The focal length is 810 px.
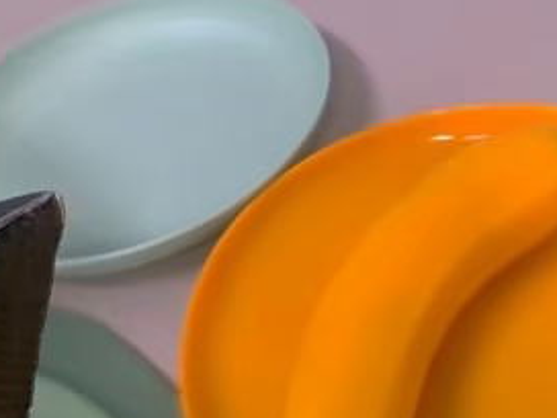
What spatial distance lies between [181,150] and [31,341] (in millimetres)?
270

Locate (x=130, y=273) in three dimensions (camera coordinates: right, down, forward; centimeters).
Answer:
(-5.7, 2.4, 31.0)

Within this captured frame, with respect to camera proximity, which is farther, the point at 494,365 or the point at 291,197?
the point at 291,197

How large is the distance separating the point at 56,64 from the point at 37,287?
0.352 meters

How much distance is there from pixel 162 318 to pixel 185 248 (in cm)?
3.2

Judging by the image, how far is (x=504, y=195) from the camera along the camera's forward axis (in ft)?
0.843

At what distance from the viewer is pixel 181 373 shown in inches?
9.80

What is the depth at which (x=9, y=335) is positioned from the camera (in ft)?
0.264

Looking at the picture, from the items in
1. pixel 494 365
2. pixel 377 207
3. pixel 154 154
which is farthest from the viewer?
pixel 154 154

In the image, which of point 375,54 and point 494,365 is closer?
point 494,365

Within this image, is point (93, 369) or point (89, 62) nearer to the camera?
point (93, 369)

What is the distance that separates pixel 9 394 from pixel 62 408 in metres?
0.200

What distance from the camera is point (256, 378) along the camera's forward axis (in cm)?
25.6

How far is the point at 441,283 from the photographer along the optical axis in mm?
243

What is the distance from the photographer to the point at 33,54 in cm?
42.0

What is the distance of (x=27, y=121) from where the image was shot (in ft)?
1.307

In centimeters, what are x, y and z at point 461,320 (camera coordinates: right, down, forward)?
(5.8, 3.5, 25.8)

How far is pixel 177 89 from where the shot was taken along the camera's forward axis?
0.389 m

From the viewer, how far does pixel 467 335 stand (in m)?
0.255

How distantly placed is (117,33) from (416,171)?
201mm

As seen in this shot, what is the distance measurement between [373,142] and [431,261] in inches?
3.03

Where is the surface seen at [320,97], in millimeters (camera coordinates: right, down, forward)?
(17, -47, 337)

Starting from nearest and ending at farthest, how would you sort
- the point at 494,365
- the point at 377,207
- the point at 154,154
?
1. the point at 494,365
2. the point at 377,207
3. the point at 154,154
